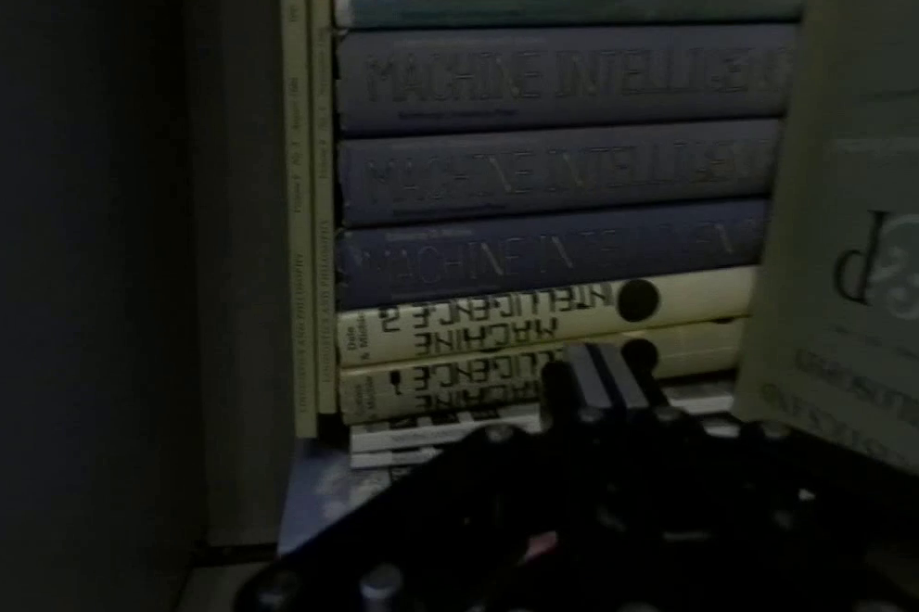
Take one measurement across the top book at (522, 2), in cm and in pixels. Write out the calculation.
Physical span: about 21.2 cm
Endpoints: (336, 2), (802, 2)
Span in pixels = 802 - 336 = 466 px
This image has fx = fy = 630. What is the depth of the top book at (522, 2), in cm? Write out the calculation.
Distance from the camera = focal length * physical span / span in pixels = 630 * 21.2 / 466 = 28.7 cm
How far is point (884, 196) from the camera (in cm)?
23.6
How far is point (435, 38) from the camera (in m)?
0.276
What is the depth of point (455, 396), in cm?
32.0
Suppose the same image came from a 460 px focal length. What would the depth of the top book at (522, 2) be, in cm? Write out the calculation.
Distance from the camera = focal length * physical span / span in pixels = 460 * 21.2 / 466 = 20.9 cm
